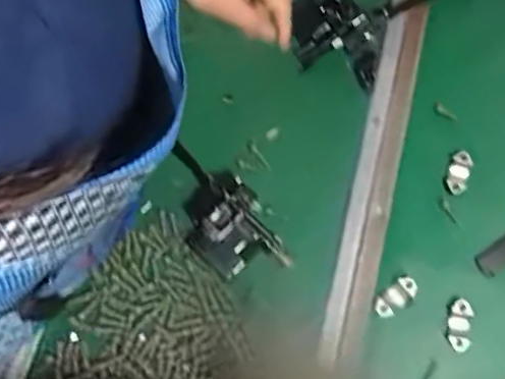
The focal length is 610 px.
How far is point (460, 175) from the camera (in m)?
0.609
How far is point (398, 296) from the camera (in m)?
0.562
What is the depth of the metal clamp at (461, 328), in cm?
56.3
